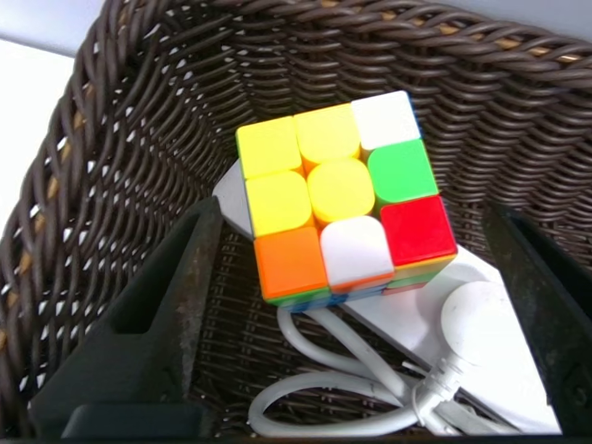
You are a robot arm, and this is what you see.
Query: Tell me the distance from the viewpoint to the white power strip located at x=420, y=320.
A) 152 millimeters
B) 98 millimeters
Result: A)
Query: Depth-wise, the spot at x=423, y=326 or the puzzle cube located at x=341, y=192: which comes first?
A) the spot at x=423, y=326
B) the puzzle cube located at x=341, y=192
Result: B)
Query: Looking at this photo, what's the depth of the spot at x=371, y=404?
A) 186 millimeters
B) 104 millimeters
Result: A)
